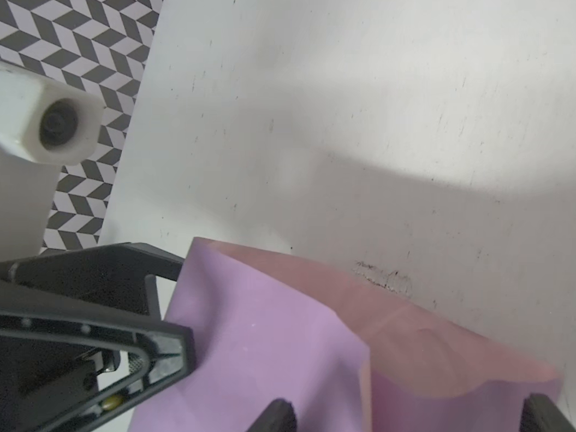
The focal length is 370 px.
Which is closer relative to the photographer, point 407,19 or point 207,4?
point 407,19

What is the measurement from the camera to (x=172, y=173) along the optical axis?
17.28 inches

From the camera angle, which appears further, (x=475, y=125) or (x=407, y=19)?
(x=407, y=19)

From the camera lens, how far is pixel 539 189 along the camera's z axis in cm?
11.9

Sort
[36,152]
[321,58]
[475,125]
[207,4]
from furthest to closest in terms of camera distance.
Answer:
[207,4] → [321,58] → [36,152] → [475,125]

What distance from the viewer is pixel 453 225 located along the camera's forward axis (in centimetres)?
14.7

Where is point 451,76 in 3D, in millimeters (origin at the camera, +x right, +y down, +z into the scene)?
(78, -63, 162)

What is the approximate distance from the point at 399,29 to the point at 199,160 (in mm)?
243

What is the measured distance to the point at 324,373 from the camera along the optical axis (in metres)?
0.092

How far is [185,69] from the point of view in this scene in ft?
1.576

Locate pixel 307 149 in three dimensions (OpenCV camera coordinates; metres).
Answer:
(0.015, -0.040, 0.246)

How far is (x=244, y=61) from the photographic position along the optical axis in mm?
353

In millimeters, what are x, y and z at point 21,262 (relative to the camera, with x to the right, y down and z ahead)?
(-101, 18, 183)

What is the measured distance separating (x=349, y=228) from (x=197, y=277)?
0.083m

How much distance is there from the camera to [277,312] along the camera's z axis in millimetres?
114

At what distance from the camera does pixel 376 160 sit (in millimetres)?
192

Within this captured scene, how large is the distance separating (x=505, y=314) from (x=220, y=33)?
393mm

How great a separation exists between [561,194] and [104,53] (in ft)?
2.135

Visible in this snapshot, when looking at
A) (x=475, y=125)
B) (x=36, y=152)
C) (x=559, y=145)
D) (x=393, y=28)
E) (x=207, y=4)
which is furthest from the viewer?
(x=207, y=4)

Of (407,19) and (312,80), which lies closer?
(407,19)

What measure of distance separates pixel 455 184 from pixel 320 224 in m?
0.091

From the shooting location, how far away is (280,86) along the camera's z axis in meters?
0.293

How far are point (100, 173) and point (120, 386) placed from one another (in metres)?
0.547
